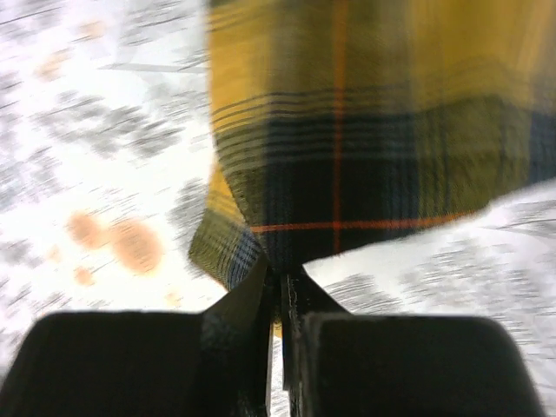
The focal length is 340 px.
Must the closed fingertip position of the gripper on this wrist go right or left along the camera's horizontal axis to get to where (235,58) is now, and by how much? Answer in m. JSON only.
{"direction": "left", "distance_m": 0.019}

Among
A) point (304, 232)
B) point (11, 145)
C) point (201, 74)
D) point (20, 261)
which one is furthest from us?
point (20, 261)

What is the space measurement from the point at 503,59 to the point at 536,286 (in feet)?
0.33

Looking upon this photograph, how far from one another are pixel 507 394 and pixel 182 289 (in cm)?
20.7

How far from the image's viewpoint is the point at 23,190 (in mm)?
234

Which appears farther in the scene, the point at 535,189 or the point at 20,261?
the point at 20,261

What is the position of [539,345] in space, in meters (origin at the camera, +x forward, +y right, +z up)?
(0.160, 0.123, -0.063)

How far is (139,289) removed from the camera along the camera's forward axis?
228 mm

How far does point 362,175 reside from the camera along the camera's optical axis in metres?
0.14

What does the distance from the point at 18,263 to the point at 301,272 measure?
0.25m

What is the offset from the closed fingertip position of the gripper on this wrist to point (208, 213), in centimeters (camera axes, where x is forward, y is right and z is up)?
(4.3, -4.1, 1.8)

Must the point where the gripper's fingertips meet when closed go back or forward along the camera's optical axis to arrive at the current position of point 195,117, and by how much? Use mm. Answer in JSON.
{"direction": "forward", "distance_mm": 30}

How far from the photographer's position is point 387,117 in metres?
0.14

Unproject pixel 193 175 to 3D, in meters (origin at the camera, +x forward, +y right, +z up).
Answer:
(0.190, -0.049, 0.020)

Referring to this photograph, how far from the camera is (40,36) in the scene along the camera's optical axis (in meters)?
0.19

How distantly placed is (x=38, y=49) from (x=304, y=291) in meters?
0.21

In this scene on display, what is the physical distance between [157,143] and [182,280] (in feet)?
0.28

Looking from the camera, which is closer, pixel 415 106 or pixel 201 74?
pixel 415 106

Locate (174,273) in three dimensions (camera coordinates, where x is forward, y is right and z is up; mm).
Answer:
(214, -67, -38)

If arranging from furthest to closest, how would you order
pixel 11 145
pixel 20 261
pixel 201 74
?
pixel 20 261 > pixel 11 145 > pixel 201 74

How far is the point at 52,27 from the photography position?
190 millimetres

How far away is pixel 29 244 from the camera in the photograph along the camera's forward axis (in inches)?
9.78

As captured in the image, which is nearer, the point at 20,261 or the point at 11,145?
the point at 11,145

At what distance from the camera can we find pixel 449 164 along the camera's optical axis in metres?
0.14

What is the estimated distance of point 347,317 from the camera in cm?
3.4

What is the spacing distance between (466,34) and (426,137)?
0.134ft

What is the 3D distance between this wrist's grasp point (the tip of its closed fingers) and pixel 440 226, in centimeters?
7.5
